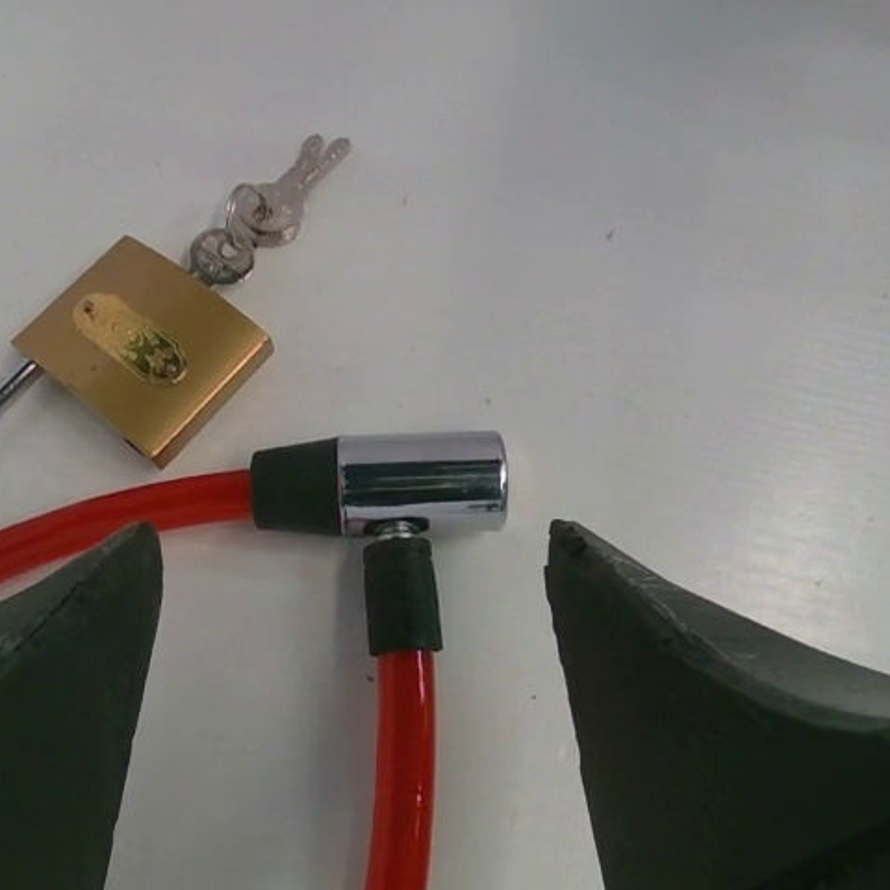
1. Pushing the brass padlock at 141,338 rightward: does that bring it nearer the image centre?
A: no B: yes
B
2. If you push the brass padlock toward the centre of the photo, on which side of it are you, right or left?
A: left B: right
A
3. If the image were mistakenly rotated 180 degrees, which side of centre would the small silver key at 273,214 land on, left or right?
A: left B: right
B
